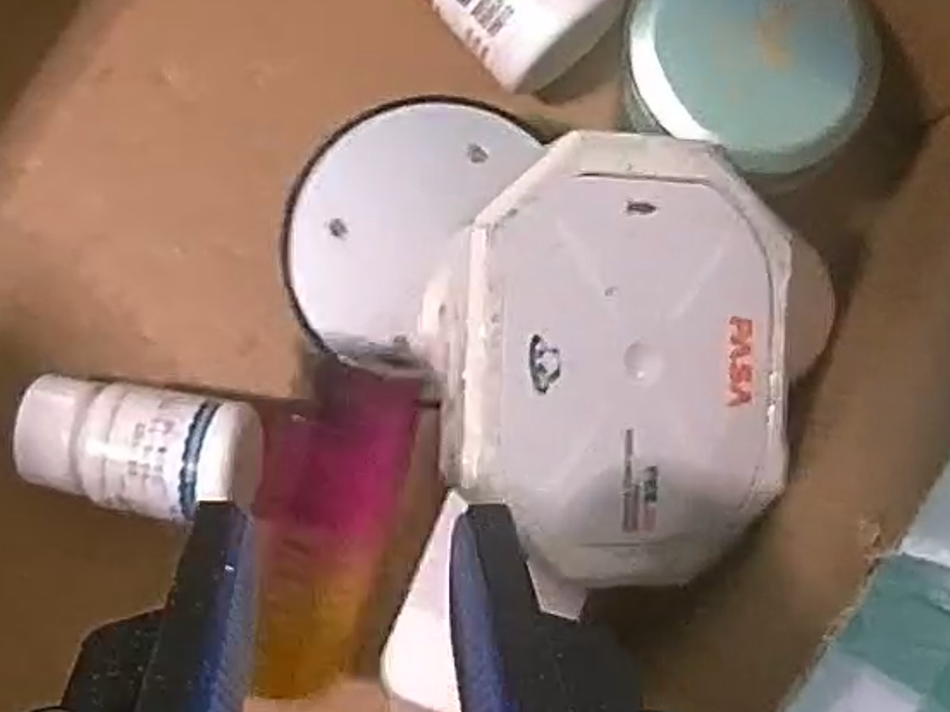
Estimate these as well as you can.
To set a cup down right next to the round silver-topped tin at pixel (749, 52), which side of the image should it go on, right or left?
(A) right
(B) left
(A)
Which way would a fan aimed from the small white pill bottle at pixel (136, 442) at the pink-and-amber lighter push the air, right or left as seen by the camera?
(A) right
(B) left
(A)
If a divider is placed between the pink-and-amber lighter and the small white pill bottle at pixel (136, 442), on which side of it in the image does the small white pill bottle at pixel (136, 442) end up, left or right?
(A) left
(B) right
(A)
